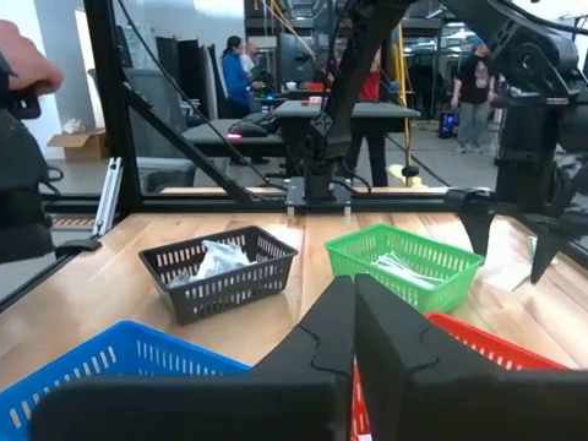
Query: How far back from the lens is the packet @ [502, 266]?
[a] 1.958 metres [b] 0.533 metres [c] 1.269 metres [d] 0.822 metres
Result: [b] 0.533 metres
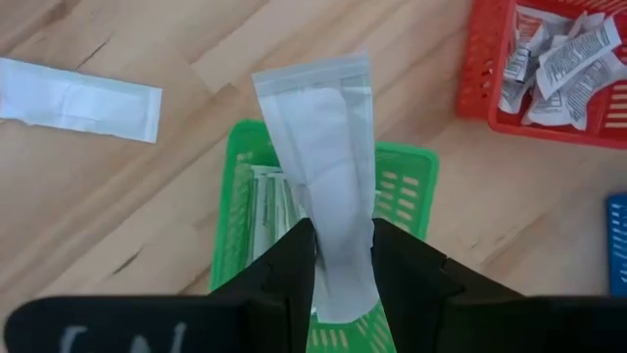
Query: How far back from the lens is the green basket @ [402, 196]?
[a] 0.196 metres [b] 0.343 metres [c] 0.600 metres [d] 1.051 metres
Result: [a] 0.196 metres
